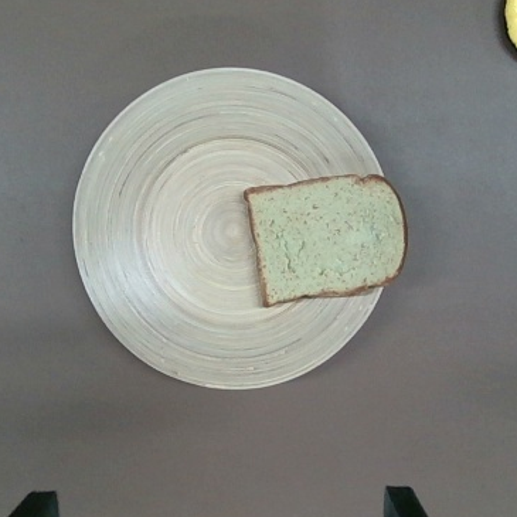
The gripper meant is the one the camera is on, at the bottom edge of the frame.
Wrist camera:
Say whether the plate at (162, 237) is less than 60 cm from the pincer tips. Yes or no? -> Yes
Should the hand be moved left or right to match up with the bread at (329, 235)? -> Right
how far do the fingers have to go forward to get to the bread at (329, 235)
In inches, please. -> 14.0 in
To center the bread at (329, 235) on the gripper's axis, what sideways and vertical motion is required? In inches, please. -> 2.9 in right, 3.3 in up
